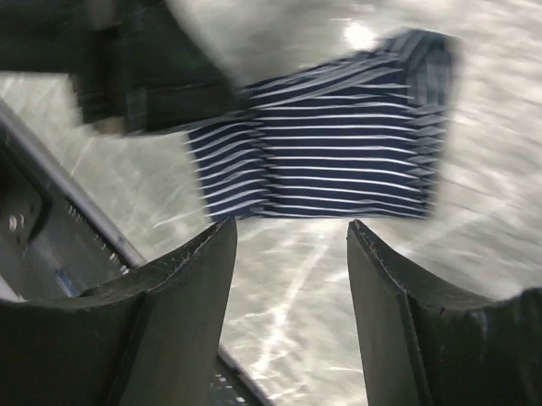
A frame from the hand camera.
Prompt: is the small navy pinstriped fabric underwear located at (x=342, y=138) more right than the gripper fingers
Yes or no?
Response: Yes.

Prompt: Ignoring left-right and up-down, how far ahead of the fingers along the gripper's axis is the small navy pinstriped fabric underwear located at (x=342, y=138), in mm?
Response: 87

